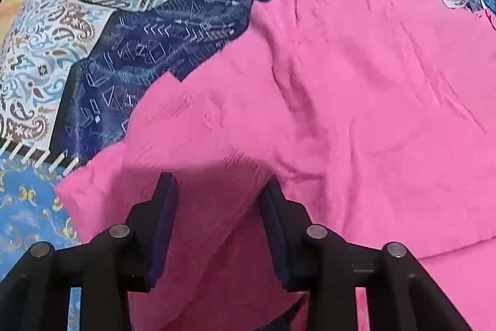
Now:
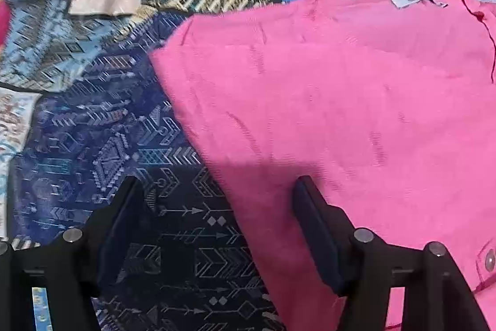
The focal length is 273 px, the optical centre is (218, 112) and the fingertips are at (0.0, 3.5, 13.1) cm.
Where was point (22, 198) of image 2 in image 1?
[83, 106]
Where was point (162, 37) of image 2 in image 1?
out of view
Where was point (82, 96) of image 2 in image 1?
[180, 12]
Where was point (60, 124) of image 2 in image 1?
[152, 32]
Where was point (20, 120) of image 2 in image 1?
[90, 28]
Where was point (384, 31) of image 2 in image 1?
[438, 20]
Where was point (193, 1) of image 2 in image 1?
out of view
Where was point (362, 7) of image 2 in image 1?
[423, 0]
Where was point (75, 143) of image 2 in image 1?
[164, 55]
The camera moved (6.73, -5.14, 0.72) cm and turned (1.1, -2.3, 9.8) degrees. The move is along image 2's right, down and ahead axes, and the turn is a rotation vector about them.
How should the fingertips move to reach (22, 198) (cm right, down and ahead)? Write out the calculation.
Match in image 1: (83, 106)
Lens distortion: too large to triangulate
Estimated depth: about 16.0 cm
Right of the camera: about -14.8 cm
Down from the camera: about 6.5 cm
From the fingertips = (right, down, depth) - fingertips = (-14.8, 6.5, 16.0) - (0.0, 3.5, 13.1) = (-14.8, 3.0, 2.9) cm
Between the fingers? no
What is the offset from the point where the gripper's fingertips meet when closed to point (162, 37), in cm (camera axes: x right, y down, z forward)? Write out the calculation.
Match in image 1: out of view, so can't triangulate
Estimated depth: about 17.7 cm
Right of the camera: about -3.8 cm
Down from the camera: about -5.1 cm
From the fingertips = (right, down, depth) - fingertips = (-3.8, -5.1, 17.7) - (0.0, 3.5, 13.1) = (-3.8, -8.6, 4.6) cm
Between the fingers? no
